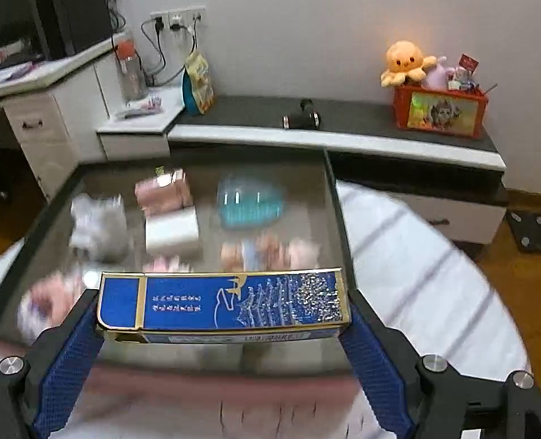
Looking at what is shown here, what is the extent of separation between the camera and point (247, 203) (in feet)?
1.129

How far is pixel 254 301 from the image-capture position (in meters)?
0.102

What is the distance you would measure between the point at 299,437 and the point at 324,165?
0.250m

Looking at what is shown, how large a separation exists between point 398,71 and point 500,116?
57.2cm

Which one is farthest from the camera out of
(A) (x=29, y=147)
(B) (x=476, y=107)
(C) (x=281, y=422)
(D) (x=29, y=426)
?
(A) (x=29, y=147)

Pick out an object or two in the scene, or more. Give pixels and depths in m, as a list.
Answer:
- grey open tray [333, 212]: 0.303 m
- orange plush octopus [405, 60]: 1.005 m
- white box [170, 235]: 0.304 m
- teal dish [249, 202]: 0.344 m
- low dark-topped cabinet [339, 133]: 1.109 m
- red box [441, 111]: 1.047 m

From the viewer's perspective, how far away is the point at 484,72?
1.096 meters

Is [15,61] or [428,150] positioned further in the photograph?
[15,61]

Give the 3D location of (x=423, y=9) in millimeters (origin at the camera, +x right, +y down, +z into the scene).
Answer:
(587, -741, 1011)

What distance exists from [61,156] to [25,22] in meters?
0.747

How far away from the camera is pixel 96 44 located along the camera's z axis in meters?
1.133

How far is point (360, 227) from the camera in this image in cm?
33.5

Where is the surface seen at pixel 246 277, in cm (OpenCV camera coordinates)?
(-0.7, 1.8, 10.6)

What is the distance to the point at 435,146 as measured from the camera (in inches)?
40.60

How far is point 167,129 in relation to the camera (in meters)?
1.162

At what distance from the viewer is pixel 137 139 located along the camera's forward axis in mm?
1172

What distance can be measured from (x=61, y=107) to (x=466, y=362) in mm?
1234

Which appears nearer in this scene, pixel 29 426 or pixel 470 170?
pixel 29 426
